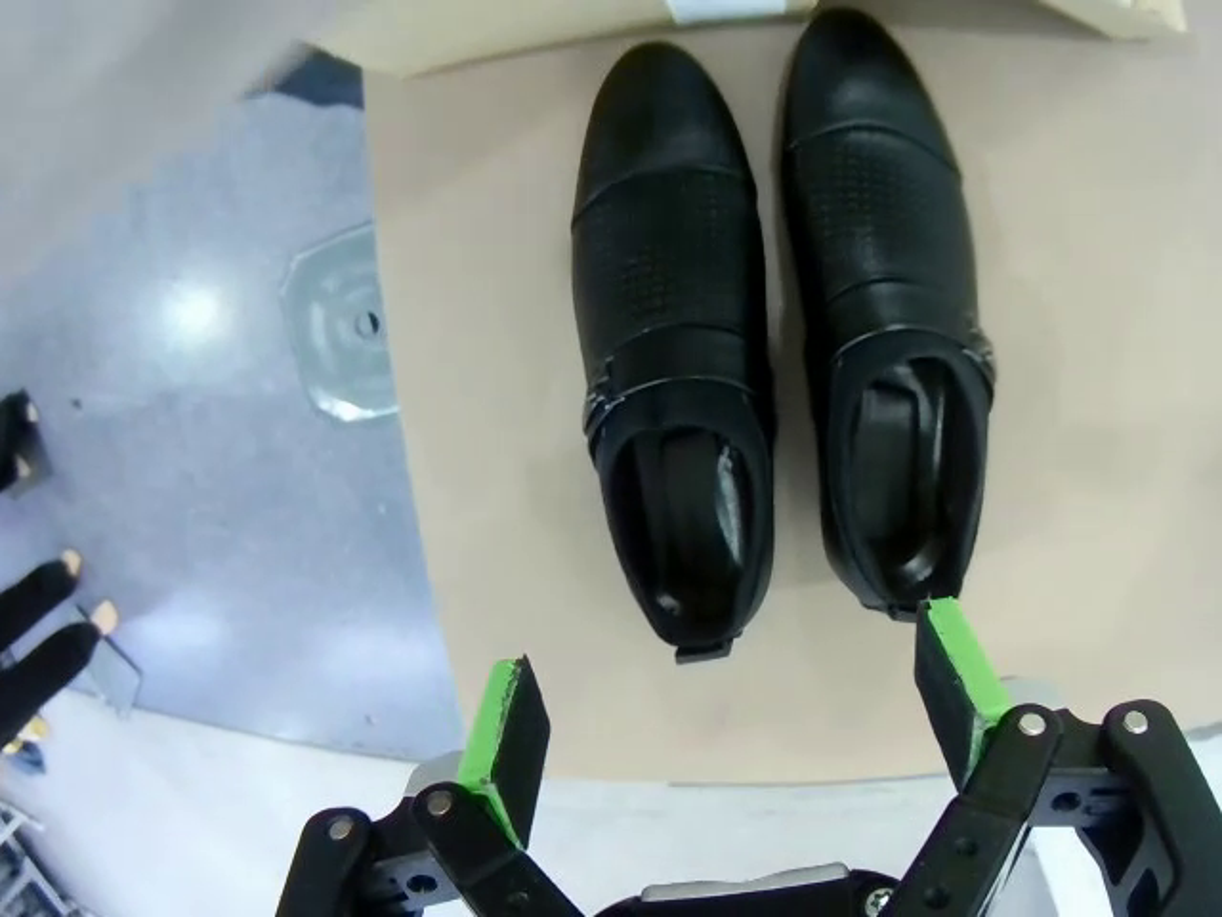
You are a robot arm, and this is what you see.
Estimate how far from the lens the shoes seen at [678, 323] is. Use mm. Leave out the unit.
262
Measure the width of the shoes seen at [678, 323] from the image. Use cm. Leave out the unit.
7.8
